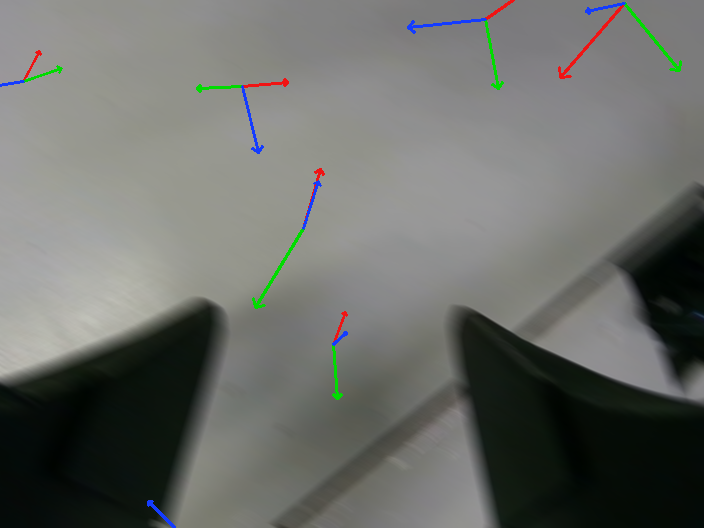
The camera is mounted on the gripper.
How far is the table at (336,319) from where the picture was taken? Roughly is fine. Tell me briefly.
Roughly 27 centimeters.
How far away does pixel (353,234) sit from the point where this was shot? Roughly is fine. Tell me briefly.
29 centimeters.
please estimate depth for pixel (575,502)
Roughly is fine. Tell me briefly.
Close to 7 centimeters.
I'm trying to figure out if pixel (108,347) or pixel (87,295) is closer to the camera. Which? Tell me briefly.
Pixel (108,347), by the look of it.
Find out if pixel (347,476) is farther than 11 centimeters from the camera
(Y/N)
Y
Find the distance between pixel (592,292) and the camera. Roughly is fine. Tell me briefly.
It's 35 centimeters away.
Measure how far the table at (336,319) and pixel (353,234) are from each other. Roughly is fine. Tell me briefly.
Approximately 6 centimeters.
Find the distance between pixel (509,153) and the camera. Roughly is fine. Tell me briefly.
That's 34 centimeters.
